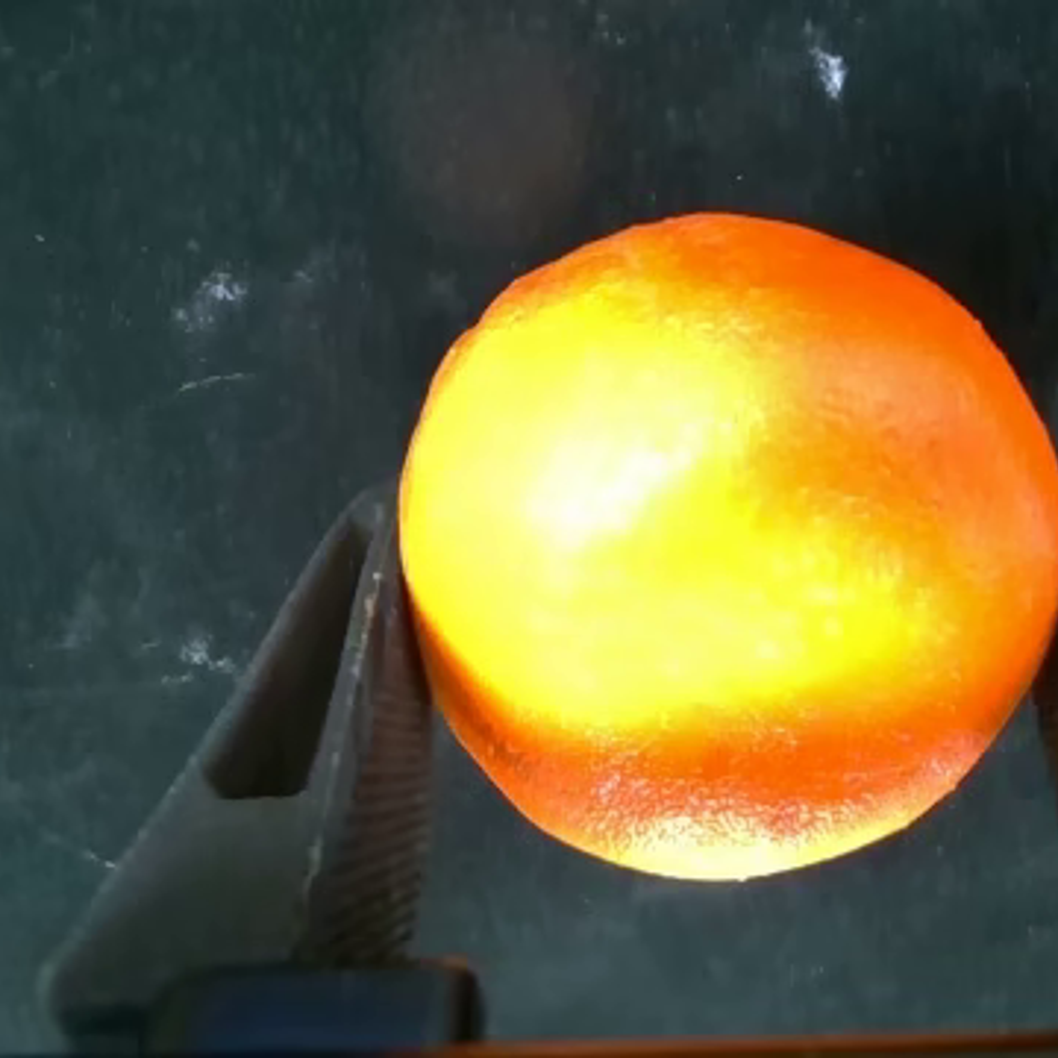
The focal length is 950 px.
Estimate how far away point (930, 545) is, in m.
0.085
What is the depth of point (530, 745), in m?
0.091
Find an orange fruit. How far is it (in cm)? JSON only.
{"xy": [736, 495], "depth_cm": 8.1}
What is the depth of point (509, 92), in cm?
11.3
